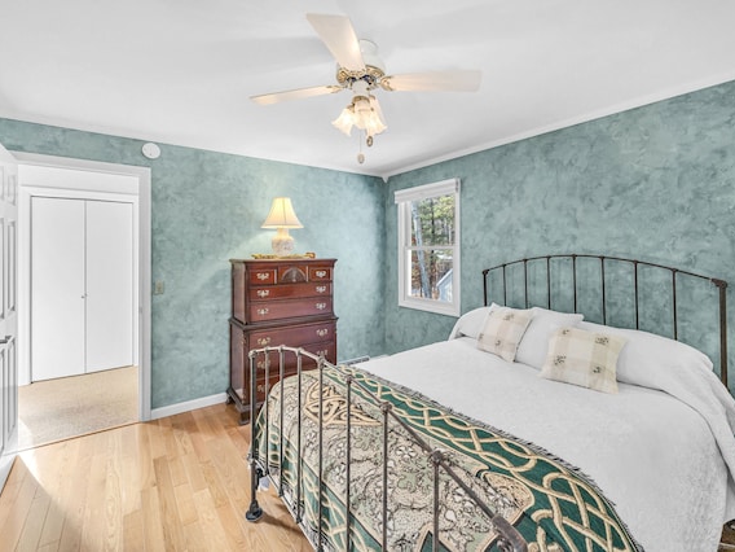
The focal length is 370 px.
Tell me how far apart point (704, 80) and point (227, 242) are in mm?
3764

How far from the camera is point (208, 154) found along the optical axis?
3465mm

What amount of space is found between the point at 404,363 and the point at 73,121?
3.09 metres

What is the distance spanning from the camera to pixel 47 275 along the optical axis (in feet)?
14.2

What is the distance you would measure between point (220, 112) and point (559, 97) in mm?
2353

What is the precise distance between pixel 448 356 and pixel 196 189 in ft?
8.80

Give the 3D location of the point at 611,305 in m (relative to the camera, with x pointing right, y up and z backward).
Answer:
(1.79, -0.21, -2.69)

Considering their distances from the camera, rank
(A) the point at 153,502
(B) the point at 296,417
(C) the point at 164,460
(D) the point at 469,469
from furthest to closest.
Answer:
1. (C) the point at 164,460
2. (A) the point at 153,502
3. (B) the point at 296,417
4. (D) the point at 469,469

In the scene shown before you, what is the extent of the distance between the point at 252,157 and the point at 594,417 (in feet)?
11.4

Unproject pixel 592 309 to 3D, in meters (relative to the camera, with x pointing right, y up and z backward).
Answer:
(1.71, -0.25, -2.80)

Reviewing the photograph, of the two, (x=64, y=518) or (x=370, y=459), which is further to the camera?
(x=64, y=518)

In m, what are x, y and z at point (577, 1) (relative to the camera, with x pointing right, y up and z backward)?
(0.87, 1.14, -1.52)

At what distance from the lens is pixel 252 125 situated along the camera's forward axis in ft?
9.60

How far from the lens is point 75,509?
2143mm

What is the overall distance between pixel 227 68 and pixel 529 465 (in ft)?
7.85

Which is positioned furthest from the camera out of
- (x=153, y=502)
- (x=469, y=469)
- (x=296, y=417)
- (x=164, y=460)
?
(x=164, y=460)

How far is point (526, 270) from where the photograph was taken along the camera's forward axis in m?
3.23

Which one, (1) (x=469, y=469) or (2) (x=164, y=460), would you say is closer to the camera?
(1) (x=469, y=469)

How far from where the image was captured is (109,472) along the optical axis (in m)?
2.51

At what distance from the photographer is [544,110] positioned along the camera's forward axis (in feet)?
8.76

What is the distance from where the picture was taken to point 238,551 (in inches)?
72.8

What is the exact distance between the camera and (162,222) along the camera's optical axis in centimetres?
327
